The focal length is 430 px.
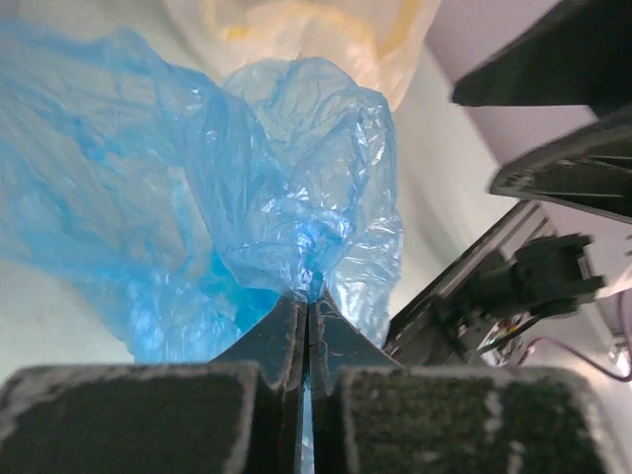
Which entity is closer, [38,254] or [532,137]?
[38,254]

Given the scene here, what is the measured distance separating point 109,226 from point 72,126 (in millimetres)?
83

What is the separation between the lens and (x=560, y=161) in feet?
0.55

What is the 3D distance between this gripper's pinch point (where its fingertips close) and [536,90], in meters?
0.17

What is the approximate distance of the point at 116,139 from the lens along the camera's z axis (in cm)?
31.1

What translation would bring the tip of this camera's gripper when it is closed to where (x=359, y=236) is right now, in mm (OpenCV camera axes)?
(19, -19, 13)

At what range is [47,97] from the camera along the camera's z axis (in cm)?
32.5

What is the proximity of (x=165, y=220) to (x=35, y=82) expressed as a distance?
158 mm

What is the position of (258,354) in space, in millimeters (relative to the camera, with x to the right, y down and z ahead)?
(-11, 23, 82)

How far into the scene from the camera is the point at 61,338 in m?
0.29

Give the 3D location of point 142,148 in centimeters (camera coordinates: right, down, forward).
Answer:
(-12.7, -6.5, 30.8)

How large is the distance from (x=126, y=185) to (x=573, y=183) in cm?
27.9

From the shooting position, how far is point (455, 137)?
69.1cm

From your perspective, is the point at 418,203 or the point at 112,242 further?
the point at 418,203

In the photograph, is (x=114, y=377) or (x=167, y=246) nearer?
(x=114, y=377)

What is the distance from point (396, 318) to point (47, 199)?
13.89 inches

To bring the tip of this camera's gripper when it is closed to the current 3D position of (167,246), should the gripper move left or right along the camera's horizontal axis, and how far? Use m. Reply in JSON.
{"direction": "left", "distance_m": 0.104}

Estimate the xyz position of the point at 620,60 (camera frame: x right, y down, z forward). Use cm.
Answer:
(15.1, -8.7, 20.9)

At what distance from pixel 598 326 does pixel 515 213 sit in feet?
0.82

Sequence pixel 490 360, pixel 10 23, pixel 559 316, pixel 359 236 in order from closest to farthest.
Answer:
pixel 359 236 < pixel 10 23 < pixel 559 316 < pixel 490 360

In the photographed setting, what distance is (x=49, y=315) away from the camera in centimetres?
29.0

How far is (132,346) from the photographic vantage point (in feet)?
1.00

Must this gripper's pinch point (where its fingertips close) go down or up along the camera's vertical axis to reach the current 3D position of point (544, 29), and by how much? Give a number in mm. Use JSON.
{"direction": "up", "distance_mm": 116}

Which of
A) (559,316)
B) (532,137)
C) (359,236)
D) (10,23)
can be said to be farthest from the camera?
(532,137)

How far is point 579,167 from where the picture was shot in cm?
16.9

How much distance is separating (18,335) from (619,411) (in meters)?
0.83

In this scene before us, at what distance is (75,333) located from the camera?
295 mm
